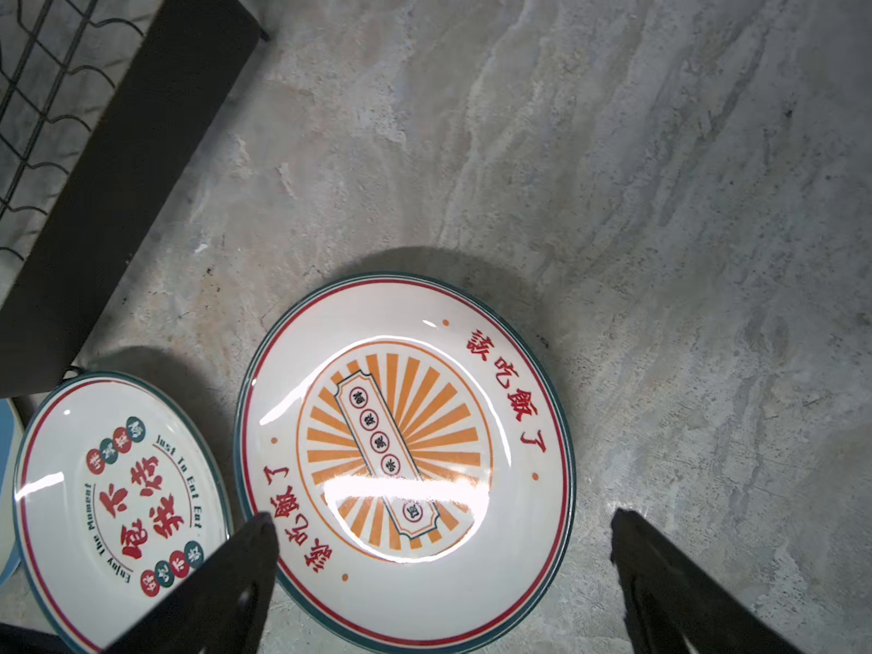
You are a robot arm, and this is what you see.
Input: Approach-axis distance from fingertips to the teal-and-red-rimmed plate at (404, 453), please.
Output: 0.105 m
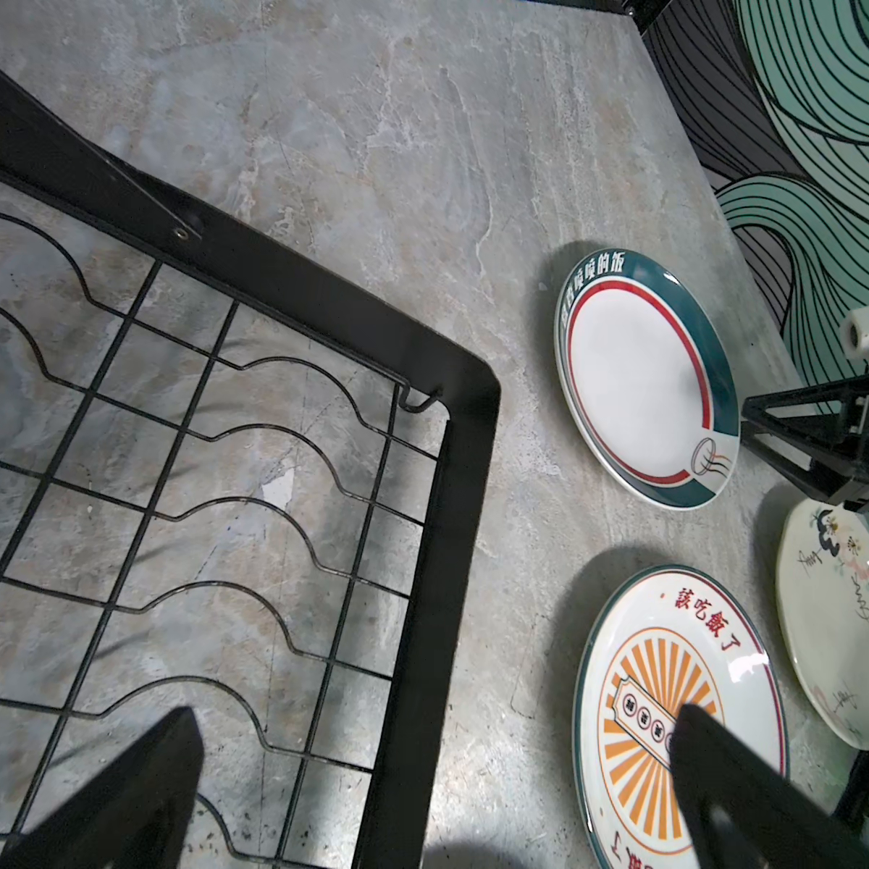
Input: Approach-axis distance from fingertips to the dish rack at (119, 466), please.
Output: 0.120 m
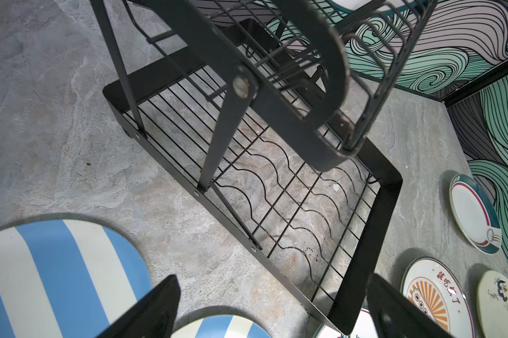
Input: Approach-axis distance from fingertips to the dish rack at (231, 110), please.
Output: 0.035 m
